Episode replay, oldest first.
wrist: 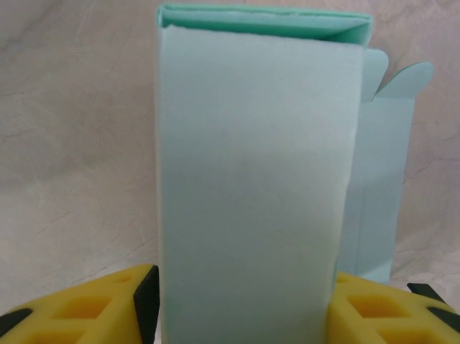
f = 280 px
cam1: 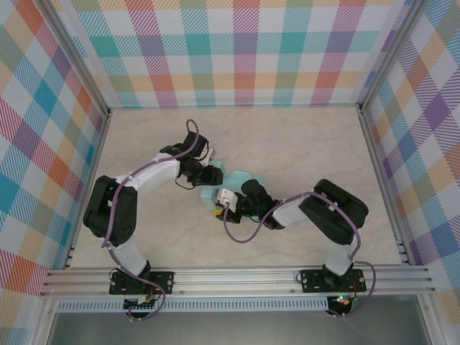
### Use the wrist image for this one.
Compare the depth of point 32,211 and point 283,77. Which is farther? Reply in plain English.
Between point 32,211 and point 283,77, the greater distance from the camera belongs to point 32,211.

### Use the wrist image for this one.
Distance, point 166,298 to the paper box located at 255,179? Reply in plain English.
The segment joining point 166,298 and the paper box located at 255,179 has a length of 34 millimetres.

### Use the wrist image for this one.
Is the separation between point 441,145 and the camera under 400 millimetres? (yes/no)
yes

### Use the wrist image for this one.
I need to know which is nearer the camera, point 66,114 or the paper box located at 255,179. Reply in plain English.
Between the paper box located at 255,179 and point 66,114, the nearer to the camera turns out to be the paper box located at 255,179.

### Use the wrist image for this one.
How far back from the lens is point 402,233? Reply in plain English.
From the lens, point 402,233 is about 238 millimetres away.

